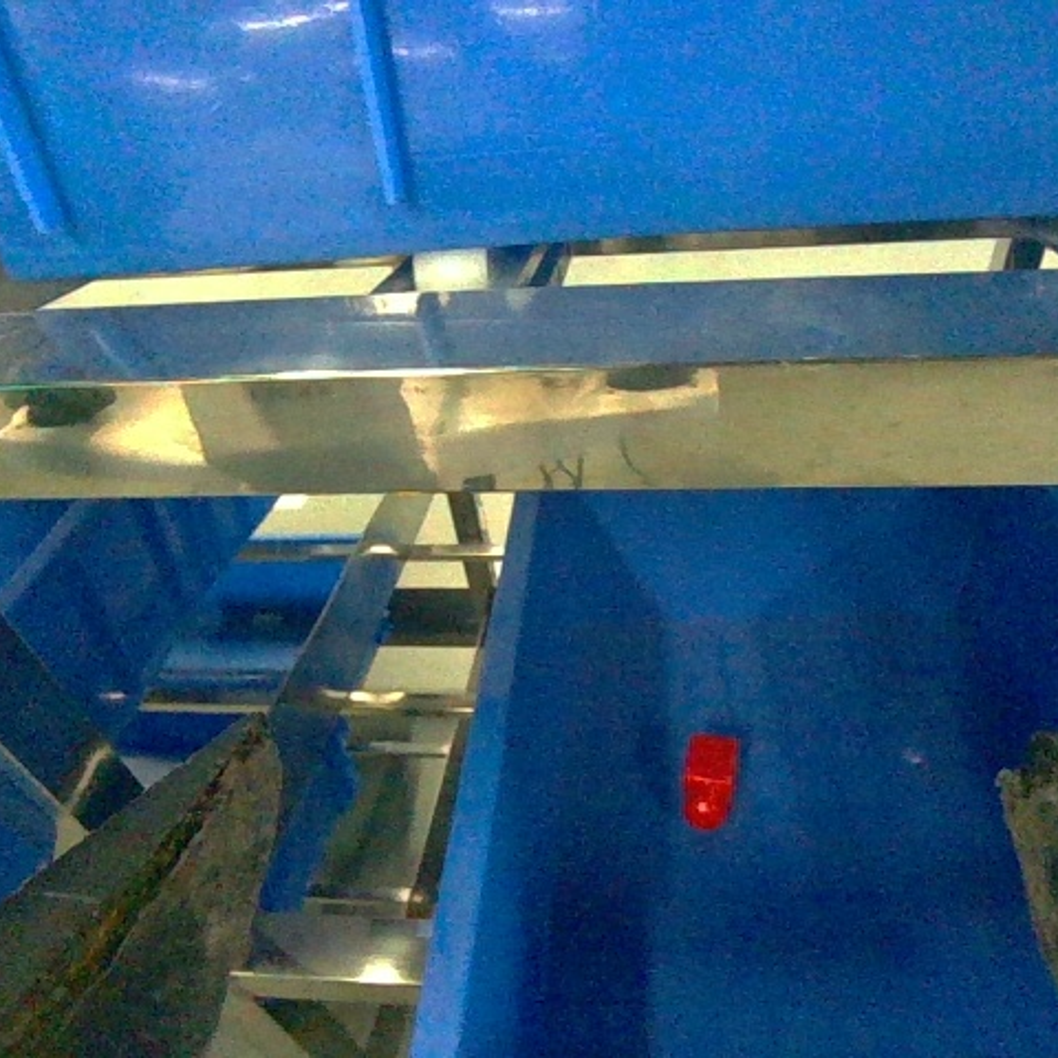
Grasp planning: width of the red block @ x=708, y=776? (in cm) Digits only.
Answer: 3.6
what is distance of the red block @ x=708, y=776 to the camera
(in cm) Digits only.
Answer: 56.3
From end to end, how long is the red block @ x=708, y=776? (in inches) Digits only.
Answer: 2.4
